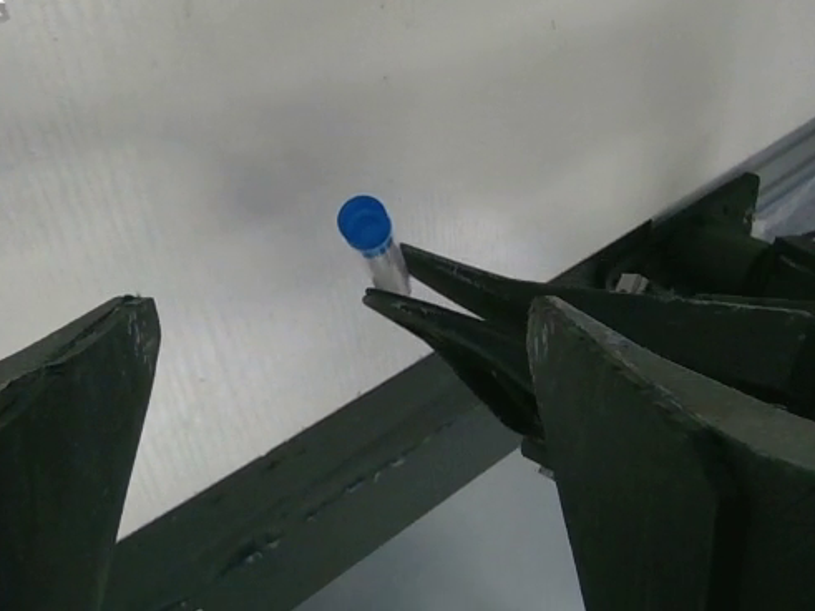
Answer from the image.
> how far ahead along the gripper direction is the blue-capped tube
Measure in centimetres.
~3.4 cm
